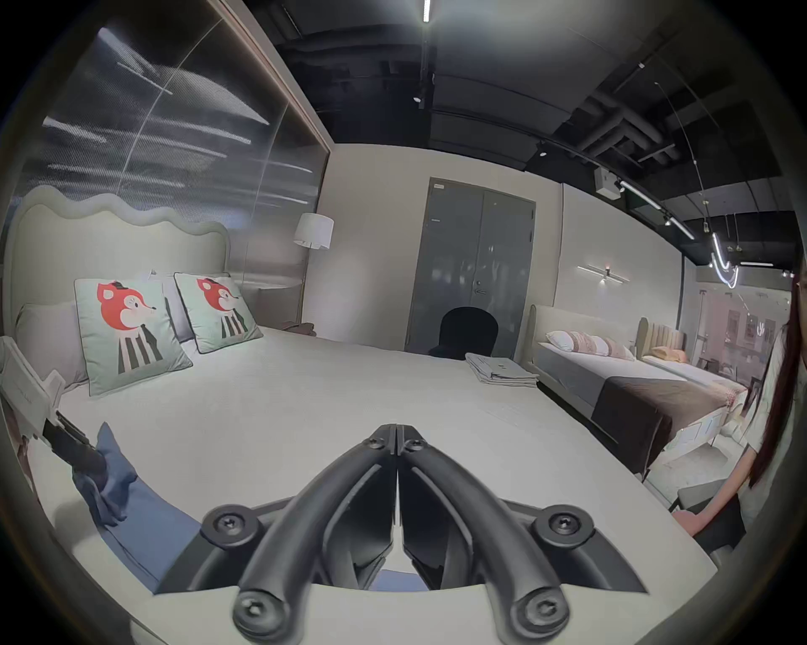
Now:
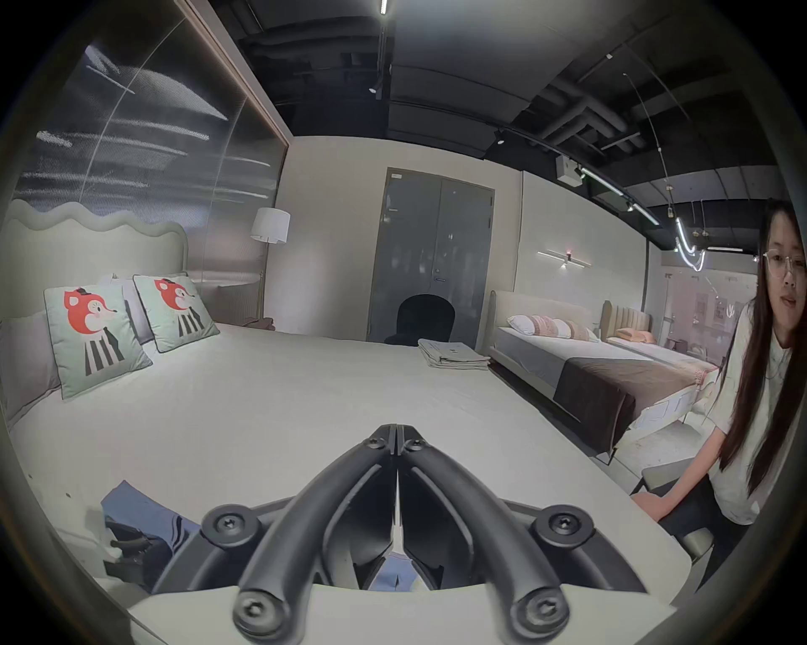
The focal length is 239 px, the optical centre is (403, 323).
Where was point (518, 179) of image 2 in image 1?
[558, 192]
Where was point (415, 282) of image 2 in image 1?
[456, 294]
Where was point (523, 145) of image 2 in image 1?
[563, 157]
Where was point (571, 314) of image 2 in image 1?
[608, 331]
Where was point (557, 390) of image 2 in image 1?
[596, 409]
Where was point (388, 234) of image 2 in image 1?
[429, 244]
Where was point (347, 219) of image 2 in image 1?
[389, 228]
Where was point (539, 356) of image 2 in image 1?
[578, 373]
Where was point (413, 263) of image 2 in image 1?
[455, 274]
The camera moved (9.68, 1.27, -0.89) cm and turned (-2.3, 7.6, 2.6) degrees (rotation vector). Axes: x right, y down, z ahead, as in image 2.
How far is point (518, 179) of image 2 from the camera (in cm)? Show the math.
Same point in image 1: (558, 192)
Lens distortion: too large to triangulate
Estimated depth ≈ 276.5 cm
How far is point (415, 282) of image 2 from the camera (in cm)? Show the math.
Same point in image 1: (456, 294)
Lens distortion: small
Corrected for the turn = (456, 294) rotated by (2.3, -7.6, -2.6) degrees = (422, 283)
Disparity in x = 422 - 415 = 7 px, too small to triangulate
Estimated depth ≈ 290.1 cm
